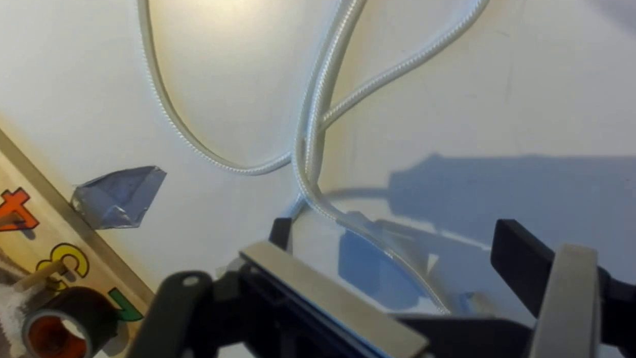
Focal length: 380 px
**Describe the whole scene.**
A white braided cord loops and crosses itself on a pale surface, with a shiny grey scrap lying to its left. A wooden board with colourful numbers and a dark tube-like object are at the lower left. Black gripper parts reach in from the bottom, and a bluish shadow falls on the right.

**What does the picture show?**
A black gripper above a pale surface with a looped white cord, a shiny grey scrap and part of a wooden board with colourful numbers.

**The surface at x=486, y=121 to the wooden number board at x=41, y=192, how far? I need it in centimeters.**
Approximately 27.7 cm.

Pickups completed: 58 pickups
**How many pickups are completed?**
58 pickups have been completed.

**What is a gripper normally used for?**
Grasping and holding objects

